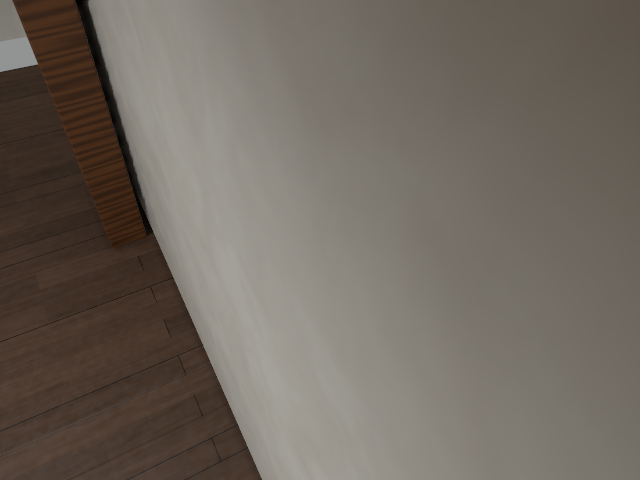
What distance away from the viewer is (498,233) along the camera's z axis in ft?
1.17

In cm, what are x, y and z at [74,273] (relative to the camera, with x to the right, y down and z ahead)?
(-154.6, 21.1, 320.6)

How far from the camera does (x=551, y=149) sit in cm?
29.2

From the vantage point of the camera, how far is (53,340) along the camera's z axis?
2925 millimetres

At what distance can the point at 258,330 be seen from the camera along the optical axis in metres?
1.28

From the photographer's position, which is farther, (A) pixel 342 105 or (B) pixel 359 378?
(B) pixel 359 378

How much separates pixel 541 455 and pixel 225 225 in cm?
91.6

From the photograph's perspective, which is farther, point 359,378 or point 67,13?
point 67,13

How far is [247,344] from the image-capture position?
151.3 cm

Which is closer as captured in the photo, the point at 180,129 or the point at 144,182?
the point at 180,129

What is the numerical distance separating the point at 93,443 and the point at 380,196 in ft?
8.76

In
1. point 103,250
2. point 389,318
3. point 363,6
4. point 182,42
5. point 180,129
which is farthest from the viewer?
point 103,250

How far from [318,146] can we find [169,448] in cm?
248.2

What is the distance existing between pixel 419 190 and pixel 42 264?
3.36 meters

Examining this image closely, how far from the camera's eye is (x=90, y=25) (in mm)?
2454

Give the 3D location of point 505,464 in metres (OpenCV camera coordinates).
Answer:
(0.165, 0.200, 0.453)

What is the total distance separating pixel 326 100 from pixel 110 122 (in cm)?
243.3

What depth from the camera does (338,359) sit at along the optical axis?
2.558ft

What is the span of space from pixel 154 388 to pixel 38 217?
5.031 ft

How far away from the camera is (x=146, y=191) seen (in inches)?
111.90

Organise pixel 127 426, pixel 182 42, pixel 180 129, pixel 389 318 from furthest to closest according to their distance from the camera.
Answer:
pixel 127 426 → pixel 180 129 → pixel 182 42 → pixel 389 318

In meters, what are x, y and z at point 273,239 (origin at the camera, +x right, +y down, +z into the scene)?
(-0.080, -0.001, 0.874)

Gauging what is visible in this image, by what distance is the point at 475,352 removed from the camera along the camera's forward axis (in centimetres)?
43.5
